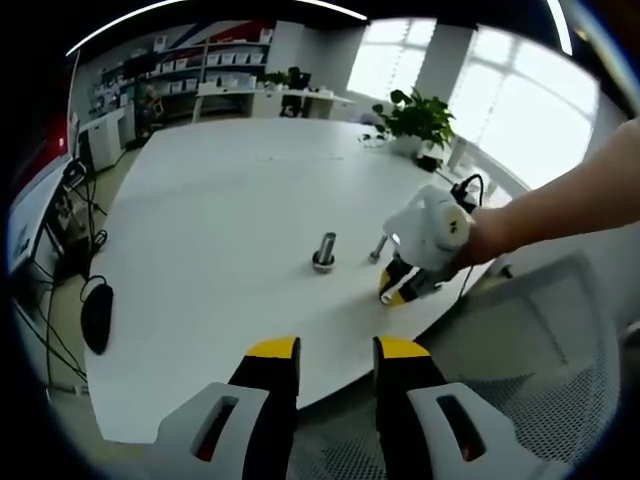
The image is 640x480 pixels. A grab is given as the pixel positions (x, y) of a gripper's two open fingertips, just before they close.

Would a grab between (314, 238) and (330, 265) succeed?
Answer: Yes

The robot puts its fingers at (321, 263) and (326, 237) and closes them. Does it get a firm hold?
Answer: Yes

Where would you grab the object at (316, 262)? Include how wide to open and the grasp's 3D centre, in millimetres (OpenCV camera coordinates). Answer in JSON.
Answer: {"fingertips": [[312, 245], [339, 250]], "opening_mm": 43, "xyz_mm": [-11, 6, 324]}

